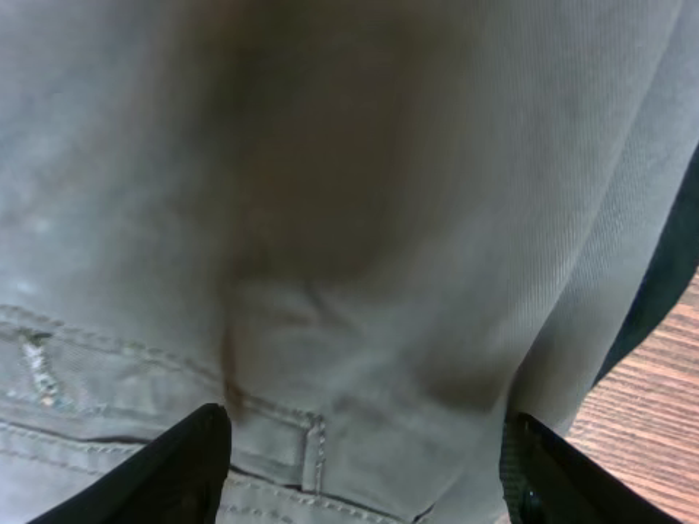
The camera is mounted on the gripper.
Prompt: Which of the spot at pixel (567, 139) and the spot at pixel (310, 447) is the camera farther from?
[A] the spot at pixel (567, 139) [B] the spot at pixel (310, 447)
Response: [B]

Prompt: Tell me the distance between the camera and the spot at pixel (631, 168).
[A] 8.2 cm [B] 5.4 cm
Response: [A]

Prompt: In this picture, how far from the camera is the spot at pixel (658, 213)?
[A] 8.5 cm [B] 5.8 cm [C] 12.3 cm
Response: [A]

Prompt: Okay, the spot at pixel (125, 483) versus the spot at pixel (79, 106): which one's closer to the camera?
[A] the spot at pixel (79, 106) [B] the spot at pixel (125, 483)
Response: [B]

Prompt: From this vantage point, how far off is the spot at pixel (457, 227)?
[A] 5.7 cm [B] 8.6 cm
Response: [B]

Prompt: How far is the spot at pixel (631, 168) located from the spot at pixel (567, 139)?
[A] 2.5 cm [B] 1.4 cm [C] 4.7 cm
Response: [B]

